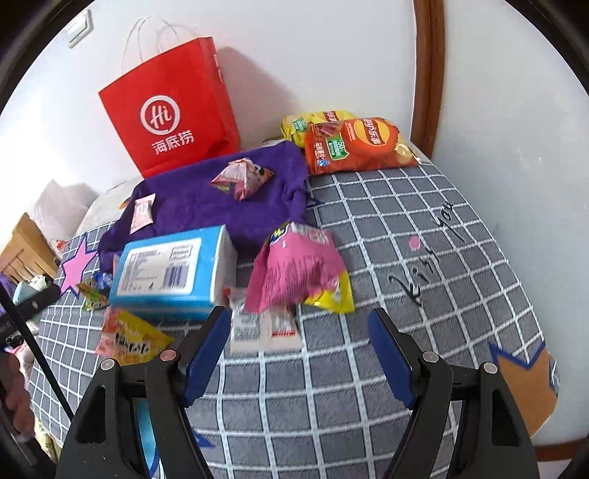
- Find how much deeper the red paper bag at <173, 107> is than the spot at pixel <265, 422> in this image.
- Approximately 5.4 inches
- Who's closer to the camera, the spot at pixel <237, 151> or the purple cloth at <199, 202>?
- The purple cloth at <199, 202>
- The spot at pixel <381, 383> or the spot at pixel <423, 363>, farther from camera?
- The spot at pixel <381, 383>
